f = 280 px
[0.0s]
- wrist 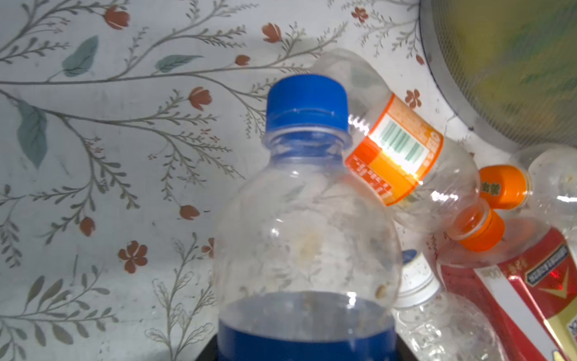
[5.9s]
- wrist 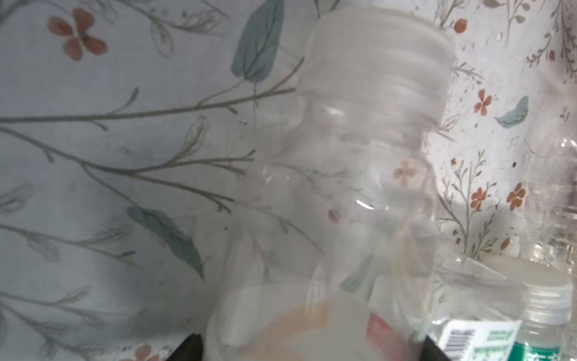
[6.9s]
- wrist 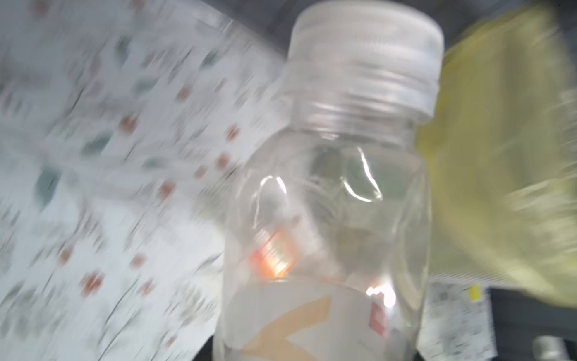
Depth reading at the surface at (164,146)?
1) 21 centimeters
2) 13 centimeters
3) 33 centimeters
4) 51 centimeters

3) 33 centimeters

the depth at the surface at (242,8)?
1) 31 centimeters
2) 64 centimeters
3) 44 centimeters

3) 44 centimeters

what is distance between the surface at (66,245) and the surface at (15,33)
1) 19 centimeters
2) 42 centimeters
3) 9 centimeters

1) 19 centimeters

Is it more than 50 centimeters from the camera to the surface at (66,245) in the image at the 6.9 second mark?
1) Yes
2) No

2) No

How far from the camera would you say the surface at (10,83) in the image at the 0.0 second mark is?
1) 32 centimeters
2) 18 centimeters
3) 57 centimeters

2) 18 centimeters

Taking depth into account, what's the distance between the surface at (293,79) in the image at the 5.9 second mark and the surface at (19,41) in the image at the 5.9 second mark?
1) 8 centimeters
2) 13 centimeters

1) 8 centimeters

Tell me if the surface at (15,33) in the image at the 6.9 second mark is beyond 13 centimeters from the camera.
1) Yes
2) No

1) Yes

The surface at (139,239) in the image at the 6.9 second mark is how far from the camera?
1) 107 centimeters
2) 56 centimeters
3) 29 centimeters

3) 29 centimeters

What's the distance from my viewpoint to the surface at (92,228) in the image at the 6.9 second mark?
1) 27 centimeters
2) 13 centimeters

1) 27 centimeters

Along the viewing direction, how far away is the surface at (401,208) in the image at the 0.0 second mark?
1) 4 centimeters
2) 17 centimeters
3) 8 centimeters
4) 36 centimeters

2) 17 centimeters

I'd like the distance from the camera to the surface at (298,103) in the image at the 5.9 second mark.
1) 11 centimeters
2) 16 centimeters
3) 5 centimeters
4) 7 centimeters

1) 11 centimeters

